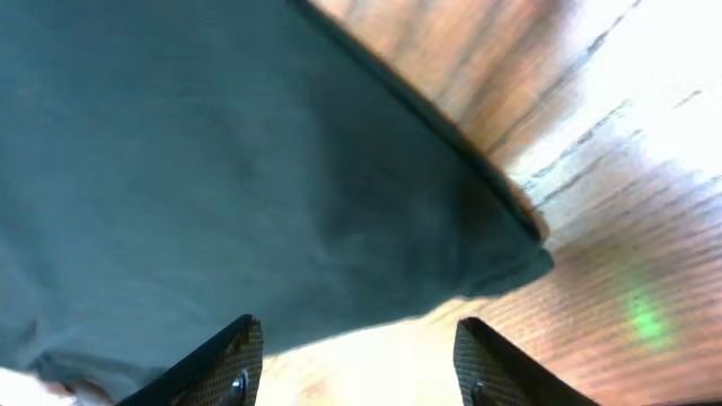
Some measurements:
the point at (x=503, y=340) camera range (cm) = 7.6
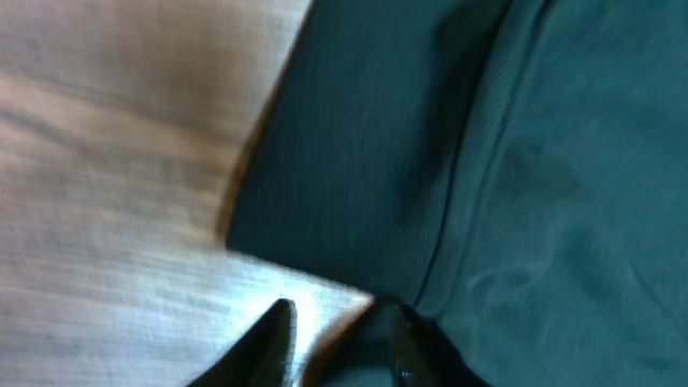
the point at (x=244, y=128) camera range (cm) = 10.2
